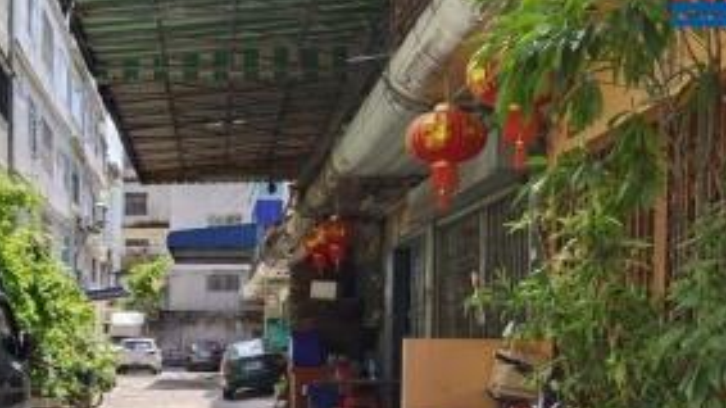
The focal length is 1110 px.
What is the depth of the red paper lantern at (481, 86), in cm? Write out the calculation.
Edges: (483, 60), (483, 106)
True size ≈ 27.7 cm
Apparent size = 106 - 60 = 46 px
Distance = focal length · true size / apparent size = 1110 · 27.7 / 46 = 668.4 cm
